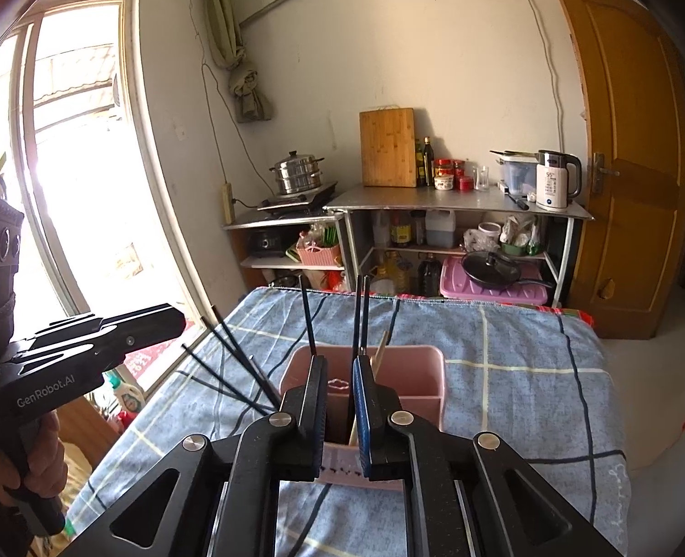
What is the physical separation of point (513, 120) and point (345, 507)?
64.27 inches

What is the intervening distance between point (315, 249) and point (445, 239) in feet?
2.265

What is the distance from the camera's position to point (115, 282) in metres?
2.977

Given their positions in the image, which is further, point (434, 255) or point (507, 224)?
point (434, 255)

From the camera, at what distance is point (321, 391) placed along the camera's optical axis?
0.305 ft

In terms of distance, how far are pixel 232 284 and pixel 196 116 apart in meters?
1.031

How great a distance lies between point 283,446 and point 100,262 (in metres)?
4.149

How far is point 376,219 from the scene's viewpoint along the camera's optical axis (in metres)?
1.511

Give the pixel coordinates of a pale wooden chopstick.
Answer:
(379, 351)

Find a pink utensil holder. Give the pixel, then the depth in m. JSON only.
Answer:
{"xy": [422, 380], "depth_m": 0.262}

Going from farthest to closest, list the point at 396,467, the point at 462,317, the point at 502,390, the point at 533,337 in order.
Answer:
the point at 462,317
the point at 533,337
the point at 502,390
the point at 396,467

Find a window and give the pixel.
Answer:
(67, 193)

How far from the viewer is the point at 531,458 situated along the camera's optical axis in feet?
0.739

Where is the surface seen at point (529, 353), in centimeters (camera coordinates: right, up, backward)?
(30.4, -11.7, -36.8)

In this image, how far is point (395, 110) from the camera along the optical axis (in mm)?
1283

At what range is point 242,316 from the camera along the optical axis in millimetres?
611

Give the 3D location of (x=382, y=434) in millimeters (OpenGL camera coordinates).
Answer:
(12, -44, -71)

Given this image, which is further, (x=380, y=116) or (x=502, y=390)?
(x=380, y=116)

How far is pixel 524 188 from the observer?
3.472ft

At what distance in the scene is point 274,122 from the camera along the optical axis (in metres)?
1.577
